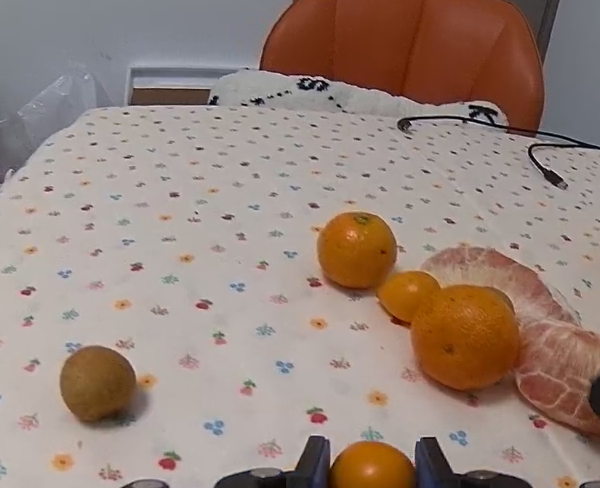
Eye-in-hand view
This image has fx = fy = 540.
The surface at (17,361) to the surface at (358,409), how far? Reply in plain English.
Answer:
14.1 centimetres or so.
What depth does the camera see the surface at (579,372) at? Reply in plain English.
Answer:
It's roughly 19.0 centimetres from the lens.
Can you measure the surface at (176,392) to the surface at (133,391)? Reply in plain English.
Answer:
Best guess: 1.9 centimetres.
